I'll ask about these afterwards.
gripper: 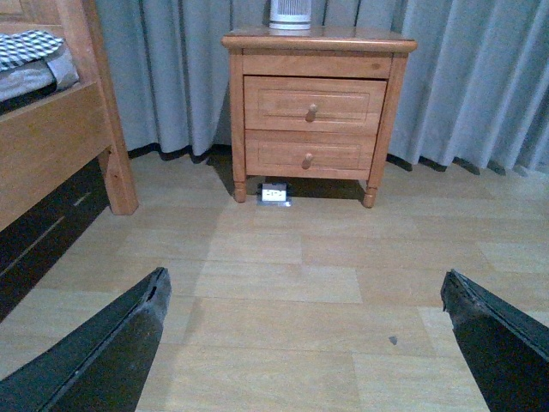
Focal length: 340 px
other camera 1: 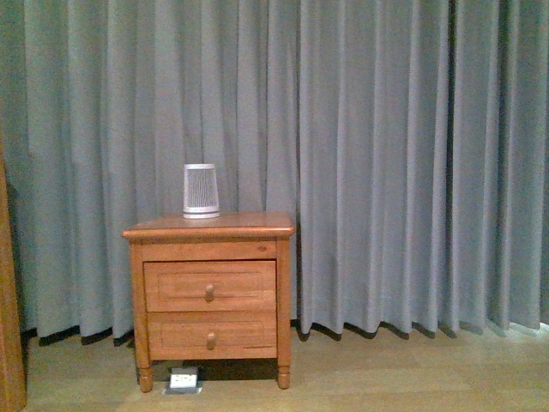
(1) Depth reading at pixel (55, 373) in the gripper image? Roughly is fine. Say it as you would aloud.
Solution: Six centimetres.
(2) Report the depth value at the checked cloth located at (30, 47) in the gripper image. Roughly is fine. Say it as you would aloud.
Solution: Sixty-six centimetres.
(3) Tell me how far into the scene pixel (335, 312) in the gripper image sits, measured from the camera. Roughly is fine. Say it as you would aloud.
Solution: Seventy-five centimetres.
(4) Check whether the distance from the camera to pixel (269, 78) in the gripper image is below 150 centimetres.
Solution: Yes.
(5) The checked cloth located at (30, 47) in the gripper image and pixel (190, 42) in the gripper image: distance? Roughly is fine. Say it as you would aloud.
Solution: Forty-nine centimetres.
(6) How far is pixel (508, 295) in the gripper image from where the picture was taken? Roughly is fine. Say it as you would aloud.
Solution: Eighty-one centimetres.
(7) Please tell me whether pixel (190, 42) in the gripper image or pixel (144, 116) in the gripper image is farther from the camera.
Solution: Pixel (144, 116) in the gripper image.
